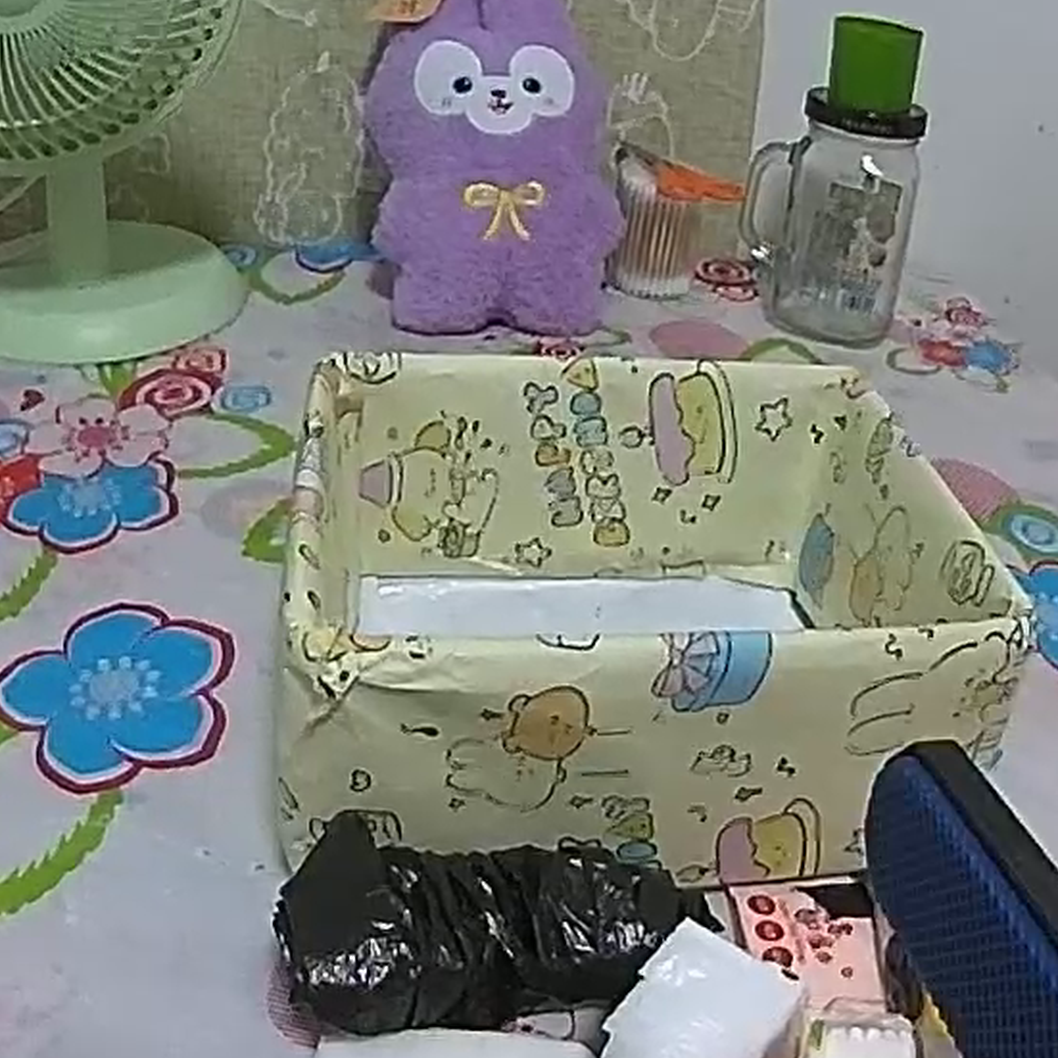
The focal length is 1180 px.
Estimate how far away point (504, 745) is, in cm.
27.5
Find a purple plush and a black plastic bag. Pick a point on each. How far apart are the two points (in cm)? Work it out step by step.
Purple plush: pixel (482, 102), depth ≈ 64.2 cm
Black plastic bag: pixel (386, 936), depth ≈ 25.2 cm
Offset in the image plane ≈ 29.3 cm
Depth offset = 64.2 − 25.2 = 39.0 cm
Straight-line distance = √(offset in the image plane² + depth offset²) = √(29.3² + 39.0²) = 48.8 cm
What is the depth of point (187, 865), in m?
0.323
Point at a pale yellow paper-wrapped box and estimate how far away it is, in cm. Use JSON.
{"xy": [719, 753], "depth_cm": 28.1}
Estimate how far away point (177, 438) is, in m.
0.545
